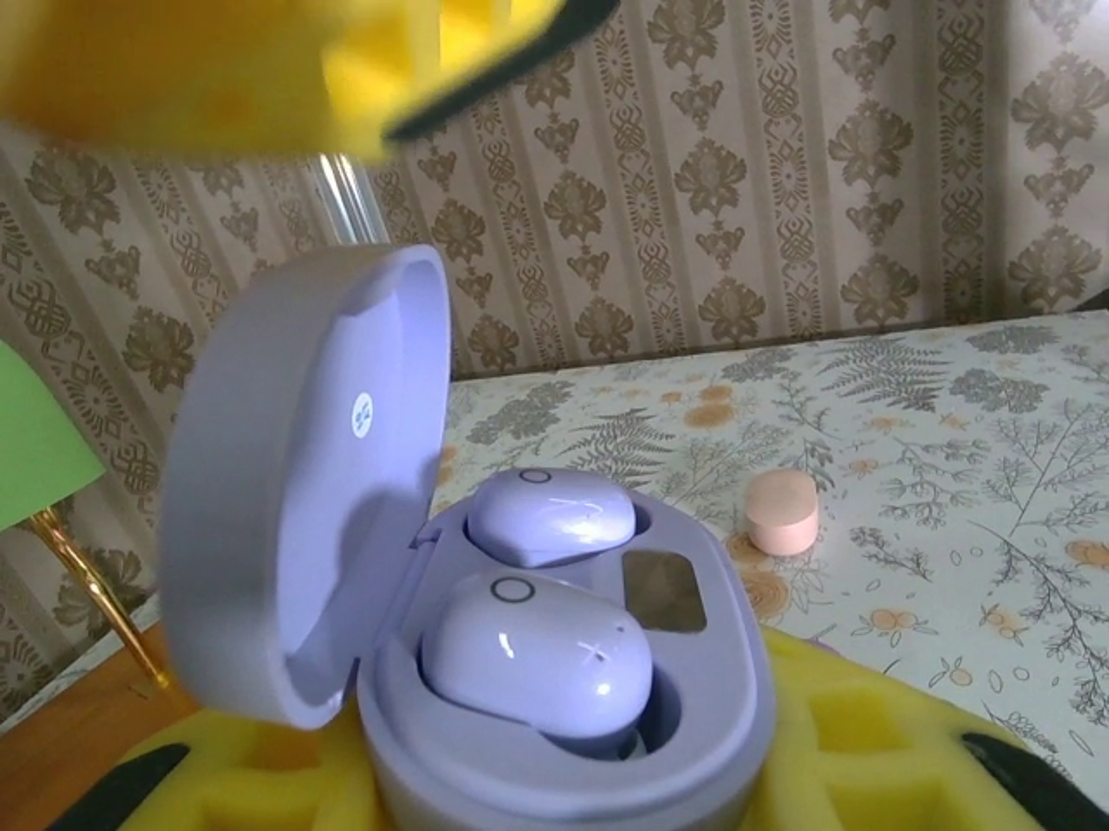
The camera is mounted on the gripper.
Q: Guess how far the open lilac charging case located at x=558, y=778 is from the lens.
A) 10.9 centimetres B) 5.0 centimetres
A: B
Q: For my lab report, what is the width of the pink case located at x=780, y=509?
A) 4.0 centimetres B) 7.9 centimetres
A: A
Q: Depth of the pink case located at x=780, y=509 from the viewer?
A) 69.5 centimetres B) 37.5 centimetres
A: B
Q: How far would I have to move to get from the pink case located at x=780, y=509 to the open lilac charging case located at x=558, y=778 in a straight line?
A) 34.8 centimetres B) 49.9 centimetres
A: A
